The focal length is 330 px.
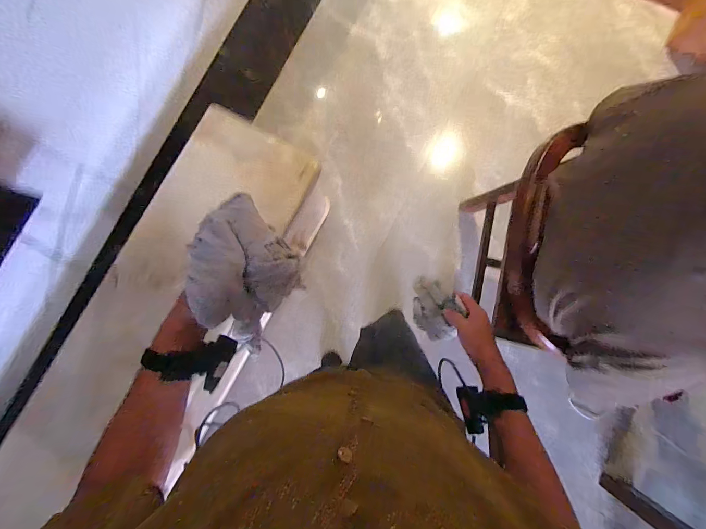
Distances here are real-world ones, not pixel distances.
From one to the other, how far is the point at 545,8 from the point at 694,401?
1.820 metres

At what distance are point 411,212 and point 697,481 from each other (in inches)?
60.33

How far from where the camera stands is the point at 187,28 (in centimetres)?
99.0

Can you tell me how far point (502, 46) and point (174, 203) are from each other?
1.706 meters

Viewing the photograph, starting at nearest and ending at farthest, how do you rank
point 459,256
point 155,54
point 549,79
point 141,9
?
point 141,9, point 155,54, point 459,256, point 549,79

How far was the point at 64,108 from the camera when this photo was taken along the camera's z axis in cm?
76.1

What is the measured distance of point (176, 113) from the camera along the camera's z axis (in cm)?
109.4

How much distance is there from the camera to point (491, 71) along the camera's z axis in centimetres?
157.6

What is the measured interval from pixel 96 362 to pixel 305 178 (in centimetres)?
89.2

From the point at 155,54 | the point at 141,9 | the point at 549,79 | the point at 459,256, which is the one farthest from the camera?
the point at 549,79

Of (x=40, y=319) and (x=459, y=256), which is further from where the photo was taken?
(x=459, y=256)

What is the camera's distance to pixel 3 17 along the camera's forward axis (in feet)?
1.966

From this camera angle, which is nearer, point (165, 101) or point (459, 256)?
point (165, 101)

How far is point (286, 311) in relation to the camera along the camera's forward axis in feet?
4.595

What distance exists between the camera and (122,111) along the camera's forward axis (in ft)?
2.997

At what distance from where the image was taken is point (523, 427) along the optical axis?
0.460m

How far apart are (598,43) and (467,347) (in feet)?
5.926

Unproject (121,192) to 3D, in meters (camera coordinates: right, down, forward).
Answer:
(-0.721, -0.223, 1.025)

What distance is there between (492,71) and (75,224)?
1785 mm

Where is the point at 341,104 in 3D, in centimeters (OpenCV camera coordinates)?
(-5.5, -78.3, 160.6)

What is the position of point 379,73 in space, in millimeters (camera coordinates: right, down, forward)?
(128, -937, 1607)

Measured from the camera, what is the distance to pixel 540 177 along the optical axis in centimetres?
69.5

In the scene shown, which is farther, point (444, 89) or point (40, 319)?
point (444, 89)
